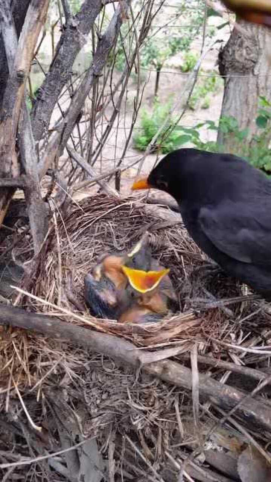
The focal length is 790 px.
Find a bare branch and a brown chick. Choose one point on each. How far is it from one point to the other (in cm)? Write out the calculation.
Bare branch: pixel (92, 172), depth: about 44.4 cm
Brown chick: pixel (146, 296), depth: about 41.1 cm
Offset across the image: about 7.4 cm
Depth offset = 44.4 - 41.1 = 3.3 cm
Straight-line distance = sqrt(offset across the image^2 + depth offset^2) = sqrt(7.4^2 + 3.3^2) = 8.1 cm
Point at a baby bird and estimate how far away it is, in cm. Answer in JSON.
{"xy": [113, 279], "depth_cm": 42.1}
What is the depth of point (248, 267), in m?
0.401
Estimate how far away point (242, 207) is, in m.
0.406
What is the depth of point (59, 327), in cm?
36.1
